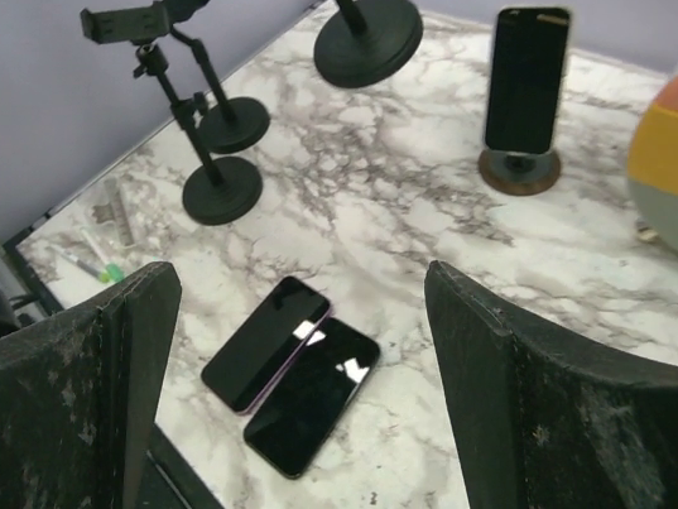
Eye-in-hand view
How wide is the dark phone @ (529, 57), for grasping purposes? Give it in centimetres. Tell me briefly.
Around 6.7 centimetres across.
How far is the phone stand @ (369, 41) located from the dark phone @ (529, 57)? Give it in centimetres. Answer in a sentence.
That's roughly 20.3 centimetres.
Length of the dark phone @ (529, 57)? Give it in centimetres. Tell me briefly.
Looks like 14.3 centimetres.
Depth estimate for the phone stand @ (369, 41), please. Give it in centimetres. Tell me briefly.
About 38.9 centimetres from the camera.
